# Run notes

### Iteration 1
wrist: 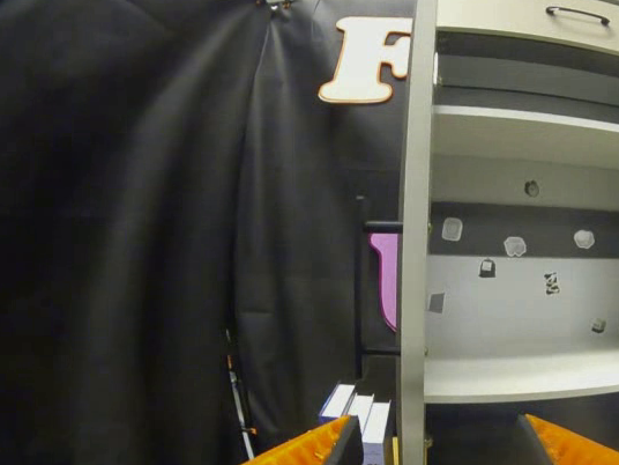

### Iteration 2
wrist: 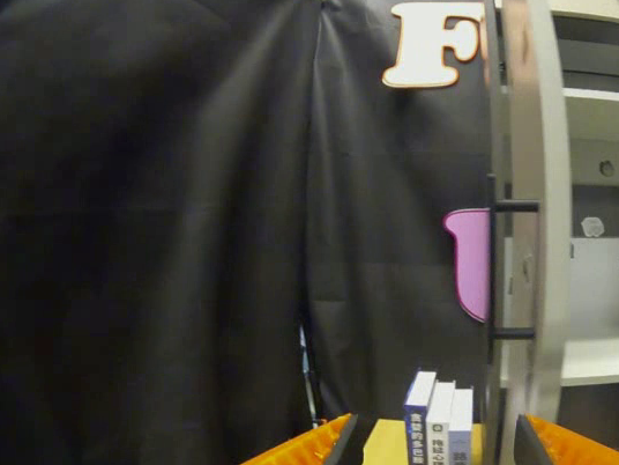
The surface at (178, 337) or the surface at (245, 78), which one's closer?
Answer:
surface at (178, 337)
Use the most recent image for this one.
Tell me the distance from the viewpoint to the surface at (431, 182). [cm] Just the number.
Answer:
80.1
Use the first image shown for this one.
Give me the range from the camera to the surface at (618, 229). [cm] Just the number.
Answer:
56.3
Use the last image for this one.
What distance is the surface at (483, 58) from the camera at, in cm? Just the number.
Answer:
72.5
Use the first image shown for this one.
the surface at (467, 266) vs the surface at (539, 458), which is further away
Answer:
surface at (467, 266)
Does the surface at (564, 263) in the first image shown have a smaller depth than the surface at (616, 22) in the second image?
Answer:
no
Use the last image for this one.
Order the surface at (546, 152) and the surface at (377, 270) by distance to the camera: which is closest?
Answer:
surface at (546, 152)
